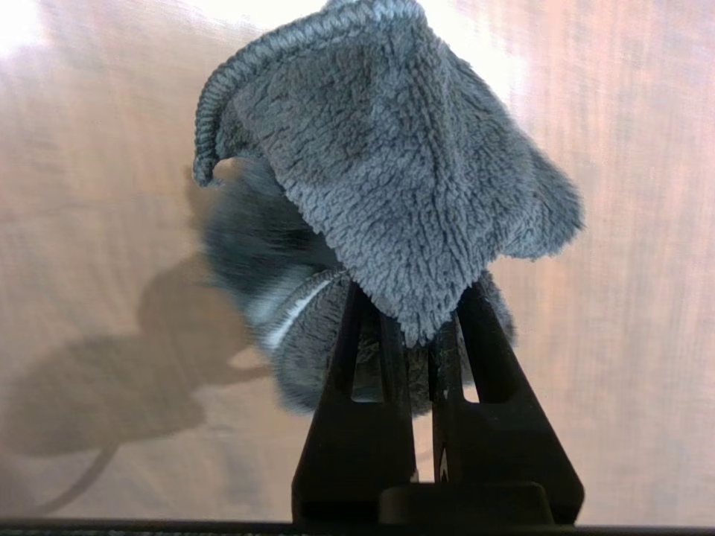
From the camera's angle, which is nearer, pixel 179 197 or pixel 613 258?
pixel 179 197

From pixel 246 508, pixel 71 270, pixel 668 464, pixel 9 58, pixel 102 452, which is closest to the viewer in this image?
pixel 9 58

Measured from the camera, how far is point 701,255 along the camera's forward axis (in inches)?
9.71

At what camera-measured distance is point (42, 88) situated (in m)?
0.165

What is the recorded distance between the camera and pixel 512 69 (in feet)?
0.632

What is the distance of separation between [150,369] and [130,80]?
0.381 feet

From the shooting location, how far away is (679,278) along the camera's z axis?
0.249 metres

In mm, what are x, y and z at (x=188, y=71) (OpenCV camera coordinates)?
(-60, -70, 171)

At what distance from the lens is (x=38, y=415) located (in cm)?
20.6

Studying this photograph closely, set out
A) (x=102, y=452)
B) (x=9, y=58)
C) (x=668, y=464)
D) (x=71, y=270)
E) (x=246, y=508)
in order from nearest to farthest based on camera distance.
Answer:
(x=9, y=58)
(x=71, y=270)
(x=102, y=452)
(x=246, y=508)
(x=668, y=464)

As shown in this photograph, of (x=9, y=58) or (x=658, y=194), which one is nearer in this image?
(x=9, y=58)

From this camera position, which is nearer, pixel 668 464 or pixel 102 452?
pixel 102 452

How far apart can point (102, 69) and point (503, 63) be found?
149mm

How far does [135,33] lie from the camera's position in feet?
0.539

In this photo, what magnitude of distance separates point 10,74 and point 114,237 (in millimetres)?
62

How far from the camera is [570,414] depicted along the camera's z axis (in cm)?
26.7

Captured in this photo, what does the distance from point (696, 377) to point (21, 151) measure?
350mm

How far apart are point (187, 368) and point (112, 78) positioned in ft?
0.387

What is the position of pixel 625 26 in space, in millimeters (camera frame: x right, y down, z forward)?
(112, -101, 196)

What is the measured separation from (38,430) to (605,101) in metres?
0.284

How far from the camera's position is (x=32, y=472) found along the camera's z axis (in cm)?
21.6

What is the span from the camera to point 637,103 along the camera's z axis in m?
0.210

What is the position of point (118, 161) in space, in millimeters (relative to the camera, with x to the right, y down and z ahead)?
(-87, -39, 177)
